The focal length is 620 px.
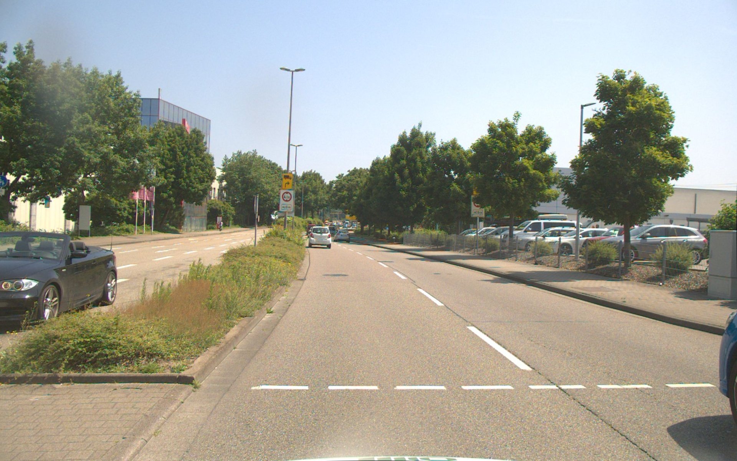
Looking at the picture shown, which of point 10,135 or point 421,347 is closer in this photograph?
point 421,347

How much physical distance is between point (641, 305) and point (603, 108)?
10.4m

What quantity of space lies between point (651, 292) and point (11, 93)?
141 ft

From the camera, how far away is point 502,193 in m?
32.7

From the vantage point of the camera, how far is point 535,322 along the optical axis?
10.5m

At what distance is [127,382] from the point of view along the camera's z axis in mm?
5763

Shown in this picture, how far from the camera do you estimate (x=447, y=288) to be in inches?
646

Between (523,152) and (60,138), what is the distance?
28.1 meters

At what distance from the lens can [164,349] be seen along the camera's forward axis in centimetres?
628

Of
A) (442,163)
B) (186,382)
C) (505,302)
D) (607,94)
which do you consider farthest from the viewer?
(442,163)

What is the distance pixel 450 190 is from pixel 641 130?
925 inches

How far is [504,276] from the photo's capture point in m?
20.9

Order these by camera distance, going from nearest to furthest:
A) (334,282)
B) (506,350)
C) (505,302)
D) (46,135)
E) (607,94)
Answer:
(506,350) < (505,302) < (334,282) < (607,94) < (46,135)

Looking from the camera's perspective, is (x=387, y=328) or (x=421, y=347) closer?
(x=421, y=347)

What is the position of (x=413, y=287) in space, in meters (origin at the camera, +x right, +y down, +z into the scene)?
(1.04, 1.54, 16.48)

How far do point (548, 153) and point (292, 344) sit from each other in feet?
87.2

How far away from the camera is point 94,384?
5.75 meters

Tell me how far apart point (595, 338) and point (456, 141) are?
128 feet

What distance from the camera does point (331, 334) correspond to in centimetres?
903

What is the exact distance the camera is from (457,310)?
12068 mm

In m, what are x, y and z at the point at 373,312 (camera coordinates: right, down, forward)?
(-0.02, 1.51, 11.50)

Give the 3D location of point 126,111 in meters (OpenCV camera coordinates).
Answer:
(-20.85, -9.21, 52.07)
